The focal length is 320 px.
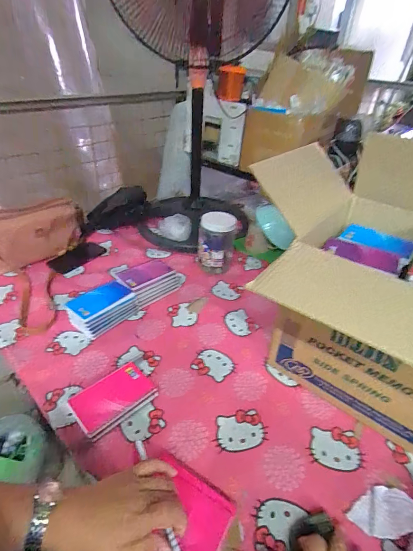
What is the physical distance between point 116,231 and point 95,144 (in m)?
0.316

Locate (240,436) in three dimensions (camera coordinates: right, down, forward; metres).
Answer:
(0.058, 0.273, 0.537)

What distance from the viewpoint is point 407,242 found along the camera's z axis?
608 mm

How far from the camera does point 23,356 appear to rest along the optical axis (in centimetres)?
63.7

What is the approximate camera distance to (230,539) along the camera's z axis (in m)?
0.419

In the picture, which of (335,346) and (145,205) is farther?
(145,205)

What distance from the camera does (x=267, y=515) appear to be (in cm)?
44.5

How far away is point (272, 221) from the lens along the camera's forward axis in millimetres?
1012

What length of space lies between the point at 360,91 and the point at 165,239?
1.261 m

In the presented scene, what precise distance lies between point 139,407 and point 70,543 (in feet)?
0.835

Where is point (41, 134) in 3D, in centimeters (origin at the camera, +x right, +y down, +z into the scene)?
(-53.3, -45.5, 102.0)

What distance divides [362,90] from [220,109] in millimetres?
842

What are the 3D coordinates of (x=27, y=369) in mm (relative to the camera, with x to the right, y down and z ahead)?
(-347, 183, 614)

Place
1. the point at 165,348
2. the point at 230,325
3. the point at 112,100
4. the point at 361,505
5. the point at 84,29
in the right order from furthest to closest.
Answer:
the point at 84,29
the point at 112,100
the point at 230,325
the point at 165,348
the point at 361,505

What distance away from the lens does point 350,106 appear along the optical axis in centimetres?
150.5

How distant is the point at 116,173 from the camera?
1434 mm

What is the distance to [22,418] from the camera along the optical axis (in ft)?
3.421

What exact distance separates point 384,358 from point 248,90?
3.886 feet

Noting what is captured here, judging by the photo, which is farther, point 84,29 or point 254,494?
point 84,29

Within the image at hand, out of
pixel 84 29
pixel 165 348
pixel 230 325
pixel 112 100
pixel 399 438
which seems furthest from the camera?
pixel 84 29

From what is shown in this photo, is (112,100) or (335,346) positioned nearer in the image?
(335,346)

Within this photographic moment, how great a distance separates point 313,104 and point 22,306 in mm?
1029

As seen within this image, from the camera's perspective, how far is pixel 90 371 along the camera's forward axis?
2.045 feet
